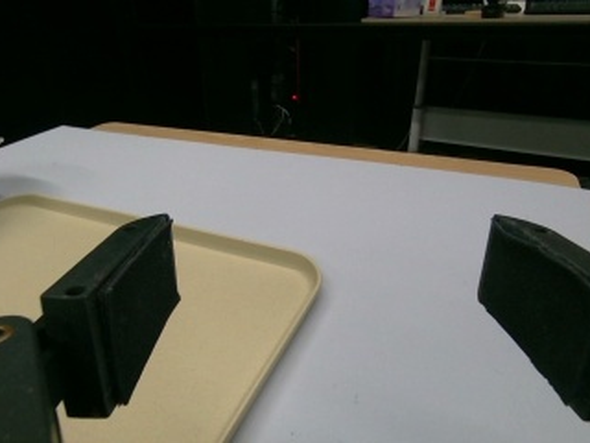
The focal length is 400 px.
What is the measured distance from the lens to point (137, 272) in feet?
0.254

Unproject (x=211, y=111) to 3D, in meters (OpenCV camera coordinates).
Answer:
(-0.344, -0.450, 1.621)

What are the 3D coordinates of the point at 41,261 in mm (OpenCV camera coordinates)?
(-224, 35, 346)

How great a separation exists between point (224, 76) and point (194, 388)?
1.541 metres

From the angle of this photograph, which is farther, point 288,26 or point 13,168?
point 288,26

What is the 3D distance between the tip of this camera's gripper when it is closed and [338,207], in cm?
30.7

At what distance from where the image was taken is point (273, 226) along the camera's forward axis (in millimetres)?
386

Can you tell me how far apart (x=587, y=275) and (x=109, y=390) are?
0.088 m

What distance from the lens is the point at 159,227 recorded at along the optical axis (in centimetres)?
8.9

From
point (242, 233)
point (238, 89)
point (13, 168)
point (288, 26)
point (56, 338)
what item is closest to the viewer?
point (56, 338)

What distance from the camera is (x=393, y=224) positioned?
1.267ft

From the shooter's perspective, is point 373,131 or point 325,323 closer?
point 325,323

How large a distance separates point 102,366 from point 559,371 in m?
0.086

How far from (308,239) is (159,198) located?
0.187 meters

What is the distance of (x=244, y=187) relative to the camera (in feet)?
1.516

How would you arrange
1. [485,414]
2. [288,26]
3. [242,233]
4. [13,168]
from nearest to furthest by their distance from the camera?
1. [485,414]
2. [242,233]
3. [13,168]
4. [288,26]

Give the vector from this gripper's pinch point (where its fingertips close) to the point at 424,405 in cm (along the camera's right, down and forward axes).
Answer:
(6.6, 10.0, 11.3)

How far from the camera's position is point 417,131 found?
164.3 cm

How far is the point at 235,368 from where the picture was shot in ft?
0.802

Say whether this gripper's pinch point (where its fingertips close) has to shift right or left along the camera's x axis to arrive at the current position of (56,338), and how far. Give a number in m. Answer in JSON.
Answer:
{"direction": "left", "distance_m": 0.047}

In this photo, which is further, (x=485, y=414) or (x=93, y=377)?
(x=485, y=414)

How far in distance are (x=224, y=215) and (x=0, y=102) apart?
858 mm

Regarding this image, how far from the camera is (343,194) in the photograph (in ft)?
1.447

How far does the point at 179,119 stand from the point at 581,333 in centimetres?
153.0

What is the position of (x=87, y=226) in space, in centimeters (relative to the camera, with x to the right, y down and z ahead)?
(-20.8, 0.5, 39.3)

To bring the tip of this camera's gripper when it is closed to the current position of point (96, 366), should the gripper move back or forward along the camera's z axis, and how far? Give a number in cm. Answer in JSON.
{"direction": "back", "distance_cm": 4.5}

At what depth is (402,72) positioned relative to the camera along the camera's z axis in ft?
5.995
